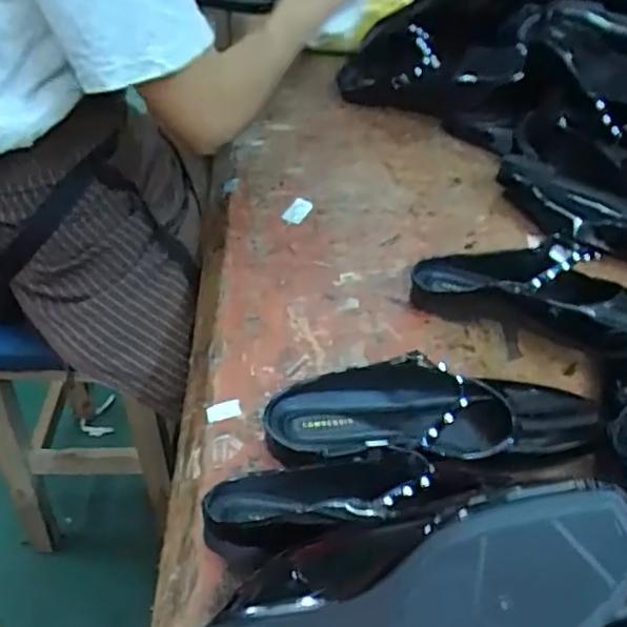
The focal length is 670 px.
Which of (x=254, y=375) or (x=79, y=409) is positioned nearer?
(x=254, y=375)

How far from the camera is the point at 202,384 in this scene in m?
0.549

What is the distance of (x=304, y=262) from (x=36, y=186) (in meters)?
0.261

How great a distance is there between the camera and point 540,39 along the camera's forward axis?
739 millimetres

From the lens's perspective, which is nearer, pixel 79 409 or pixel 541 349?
pixel 541 349

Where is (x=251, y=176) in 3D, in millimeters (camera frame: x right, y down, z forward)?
(-68, -151, 741)

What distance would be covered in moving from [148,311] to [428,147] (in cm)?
39.6

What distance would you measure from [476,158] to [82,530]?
923mm

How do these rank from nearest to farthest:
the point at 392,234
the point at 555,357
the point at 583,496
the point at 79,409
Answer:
the point at 583,496 < the point at 555,357 < the point at 392,234 < the point at 79,409

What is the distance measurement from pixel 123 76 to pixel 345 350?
0.283 meters

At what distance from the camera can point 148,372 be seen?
26.99 inches

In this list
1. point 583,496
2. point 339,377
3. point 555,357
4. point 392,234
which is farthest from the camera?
point 392,234

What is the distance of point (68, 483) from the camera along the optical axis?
3.615ft

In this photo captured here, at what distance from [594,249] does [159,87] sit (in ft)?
1.467

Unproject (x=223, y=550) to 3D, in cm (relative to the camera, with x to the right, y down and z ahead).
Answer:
(-5.4, 14.3, 40.5)

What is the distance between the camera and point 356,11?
0.856 metres

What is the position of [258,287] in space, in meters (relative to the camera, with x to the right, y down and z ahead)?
(-0.051, -0.024, 0.615)

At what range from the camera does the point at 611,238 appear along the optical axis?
67.8 centimetres

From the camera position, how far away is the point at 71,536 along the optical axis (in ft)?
3.896

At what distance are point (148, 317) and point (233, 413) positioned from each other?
0.706 feet

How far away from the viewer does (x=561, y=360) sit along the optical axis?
578 millimetres

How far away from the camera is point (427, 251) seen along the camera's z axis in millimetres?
661

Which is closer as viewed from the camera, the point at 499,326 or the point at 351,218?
the point at 499,326
